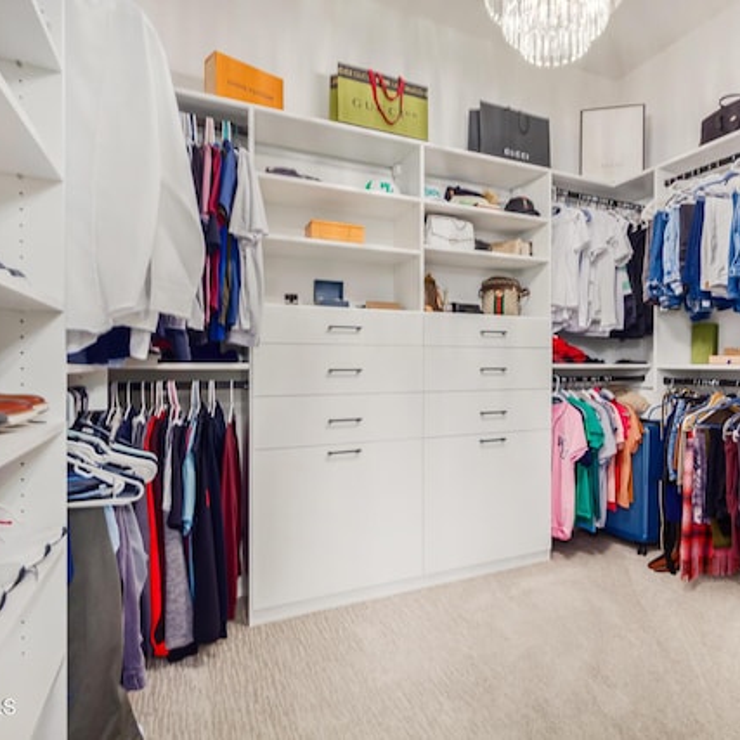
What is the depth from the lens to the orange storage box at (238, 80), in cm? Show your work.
Edges: (203, 68), (283, 95)
Real size across the view: about 35.5 cm
Apparent size = sqrt((283 - 203)^2 + (95 - 68)^2) = 84 px
Focal length: about 530 px
Depth = focal length * real size / apparent size = 530 * 35.5 / 84 = 224.0 cm
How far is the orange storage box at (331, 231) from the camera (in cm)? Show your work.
Edges: (305, 228), (365, 234)
Real size across the view: about 28.0 cm
Apparent size = sqrt((365 - 305)^2 + (234 - 228)^2) = 60 px
Depth = focal length * real size / apparent size = 530 * 28.0 / 60 = 247.3 cm
